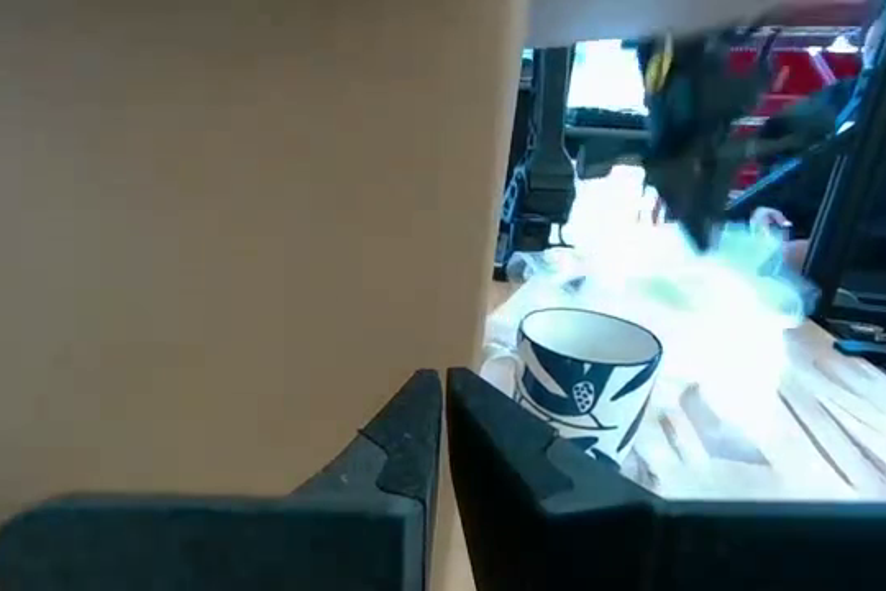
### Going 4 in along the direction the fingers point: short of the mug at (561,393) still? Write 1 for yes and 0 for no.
1

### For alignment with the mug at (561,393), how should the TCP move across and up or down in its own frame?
Right: 3.2 in and down: 3.6 in.

